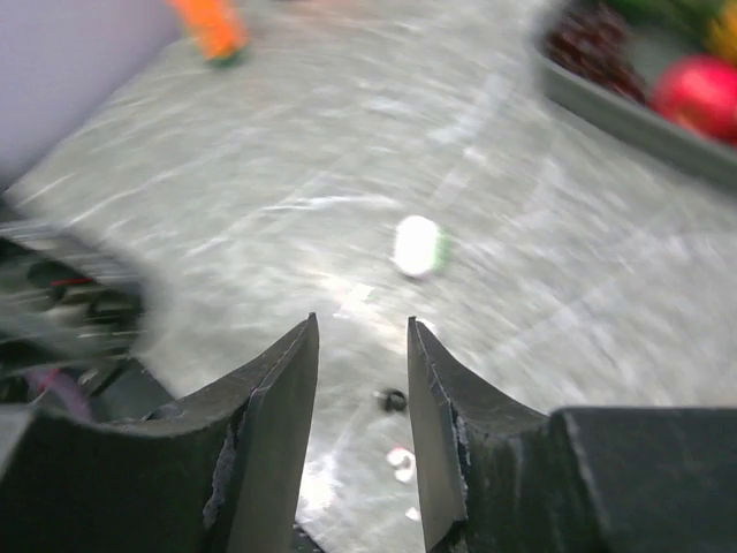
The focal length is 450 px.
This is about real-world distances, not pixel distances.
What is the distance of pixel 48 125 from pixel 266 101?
1.059ft

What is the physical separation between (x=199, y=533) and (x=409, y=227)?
0.429 meters

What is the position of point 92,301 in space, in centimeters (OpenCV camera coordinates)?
(-12.1, 1.2, 19.1)

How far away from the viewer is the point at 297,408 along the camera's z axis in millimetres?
114

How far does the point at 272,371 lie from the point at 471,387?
4.2 cm

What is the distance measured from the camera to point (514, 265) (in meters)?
0.464

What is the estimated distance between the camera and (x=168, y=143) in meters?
0.594

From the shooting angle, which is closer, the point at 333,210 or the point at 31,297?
the point at 31,297

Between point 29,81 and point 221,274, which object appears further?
point 29,81

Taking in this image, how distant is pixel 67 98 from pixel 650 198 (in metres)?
0.766

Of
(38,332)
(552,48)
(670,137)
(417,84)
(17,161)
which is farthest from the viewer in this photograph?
(17,161)

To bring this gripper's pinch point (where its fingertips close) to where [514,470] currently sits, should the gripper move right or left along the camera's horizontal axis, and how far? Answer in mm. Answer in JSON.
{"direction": "right", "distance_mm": 18}

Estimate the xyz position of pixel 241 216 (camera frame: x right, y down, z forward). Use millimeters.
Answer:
(-160, -69, 534)

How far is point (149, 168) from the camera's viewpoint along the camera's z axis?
1.910 ft

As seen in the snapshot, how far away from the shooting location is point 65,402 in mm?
466

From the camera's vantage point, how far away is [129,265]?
0.185 m

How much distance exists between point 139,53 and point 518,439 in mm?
831

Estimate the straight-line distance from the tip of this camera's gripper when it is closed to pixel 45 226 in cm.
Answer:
14.3

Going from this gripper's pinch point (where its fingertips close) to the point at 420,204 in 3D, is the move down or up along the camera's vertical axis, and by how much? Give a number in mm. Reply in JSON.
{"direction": "up", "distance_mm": 96}

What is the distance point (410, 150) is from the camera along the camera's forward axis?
21.08 inches

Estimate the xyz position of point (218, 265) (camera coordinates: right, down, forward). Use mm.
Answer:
(-180, -10, 513)

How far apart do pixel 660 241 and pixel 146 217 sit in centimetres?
57.9

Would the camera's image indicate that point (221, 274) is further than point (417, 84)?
No

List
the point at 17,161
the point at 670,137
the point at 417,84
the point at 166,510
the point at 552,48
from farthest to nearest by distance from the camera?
the point at 17,161 > the point at 417,84 > the point at 552,48 > the point at 670,137 > the point at 166,510

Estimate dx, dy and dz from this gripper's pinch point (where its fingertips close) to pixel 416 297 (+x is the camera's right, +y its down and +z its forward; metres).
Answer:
(0.046, 0.006, 0.316)

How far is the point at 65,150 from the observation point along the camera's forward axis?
0.617 m

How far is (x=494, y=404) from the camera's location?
0.079 m
